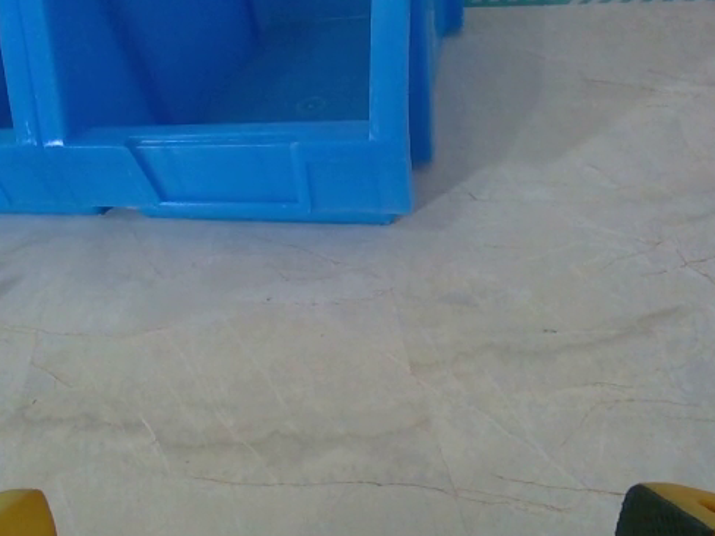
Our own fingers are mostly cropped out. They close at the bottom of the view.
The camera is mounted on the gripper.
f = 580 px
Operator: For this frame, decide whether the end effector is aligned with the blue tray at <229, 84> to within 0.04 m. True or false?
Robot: False.
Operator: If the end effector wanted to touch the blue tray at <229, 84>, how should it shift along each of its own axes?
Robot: Left by 0.065 m, up by 0.037 m and forward by 0.311 m.
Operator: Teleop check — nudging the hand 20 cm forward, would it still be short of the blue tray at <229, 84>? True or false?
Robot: True.
